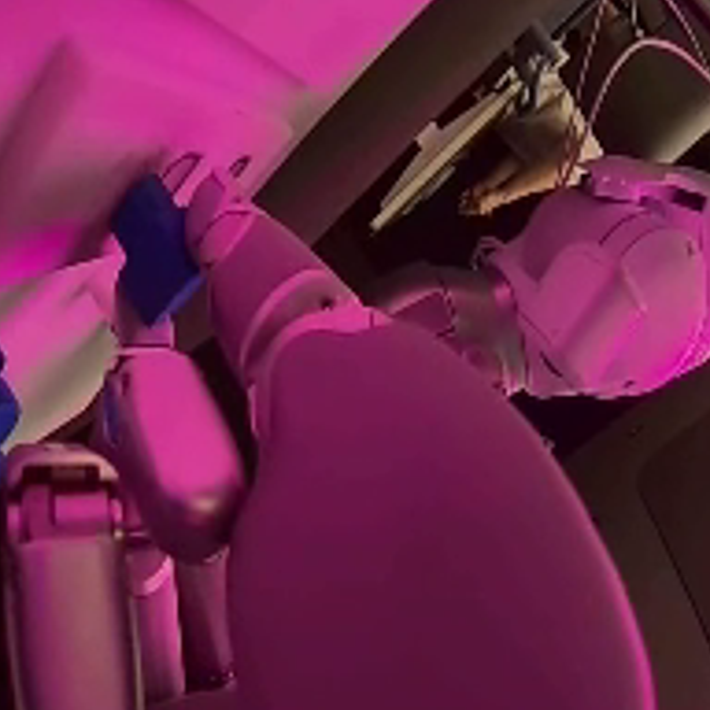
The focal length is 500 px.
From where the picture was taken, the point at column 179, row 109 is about 11 cm away.
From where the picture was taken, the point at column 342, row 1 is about 13 cm away.
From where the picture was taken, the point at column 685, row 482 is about 212 cm away.
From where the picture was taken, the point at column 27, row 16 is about 6 cm away.
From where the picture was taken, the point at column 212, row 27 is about 10 cm away.
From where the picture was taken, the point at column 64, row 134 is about 8 cm away.
